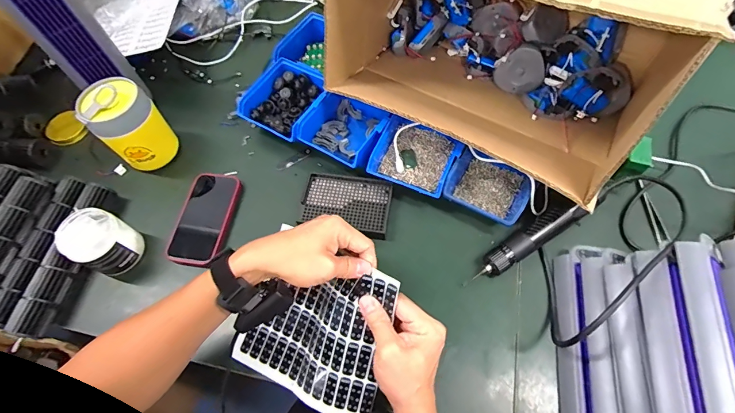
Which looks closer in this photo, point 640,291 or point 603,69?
point 640,291

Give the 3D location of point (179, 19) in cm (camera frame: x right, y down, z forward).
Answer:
(-37.5, -37.2, 74.4)

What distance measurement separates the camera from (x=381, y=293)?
0.408 meters

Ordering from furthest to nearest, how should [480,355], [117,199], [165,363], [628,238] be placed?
[117,199], [628,238], [480,355], [165,363]

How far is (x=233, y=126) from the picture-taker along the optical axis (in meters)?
0.690

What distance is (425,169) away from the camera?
592 mm

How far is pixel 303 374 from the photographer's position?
0.470 metres

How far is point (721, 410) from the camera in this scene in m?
0.347

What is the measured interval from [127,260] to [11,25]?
63.1 cm

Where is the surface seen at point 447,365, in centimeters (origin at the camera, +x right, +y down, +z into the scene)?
(10.0, 20.0, 47.1)

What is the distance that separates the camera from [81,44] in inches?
23.35

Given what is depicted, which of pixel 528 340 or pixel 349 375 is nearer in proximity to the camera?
pixel 349 375

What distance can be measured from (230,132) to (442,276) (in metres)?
0.456

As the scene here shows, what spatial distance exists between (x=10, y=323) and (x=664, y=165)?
0.967 m

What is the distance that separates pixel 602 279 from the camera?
0.461 meters

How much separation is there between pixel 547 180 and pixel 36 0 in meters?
0.733

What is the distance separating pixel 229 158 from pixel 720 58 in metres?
0.907

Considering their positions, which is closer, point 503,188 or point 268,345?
point 268,345

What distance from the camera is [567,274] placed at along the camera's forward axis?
50.0cm

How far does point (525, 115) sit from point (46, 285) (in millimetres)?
753

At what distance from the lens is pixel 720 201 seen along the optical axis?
1.791 ft

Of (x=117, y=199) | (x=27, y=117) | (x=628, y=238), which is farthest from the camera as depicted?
(x=27, y=117)

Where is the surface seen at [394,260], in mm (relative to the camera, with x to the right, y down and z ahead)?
(39, 77, 535)
